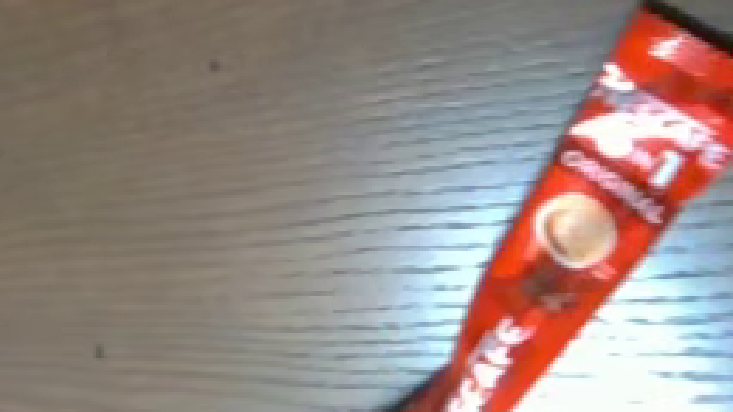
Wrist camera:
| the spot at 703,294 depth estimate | 222mm |
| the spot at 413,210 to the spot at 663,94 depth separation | 41mm |
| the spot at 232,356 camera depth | 287mm |
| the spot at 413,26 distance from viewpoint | 226mm |
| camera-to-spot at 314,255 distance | 262mm |
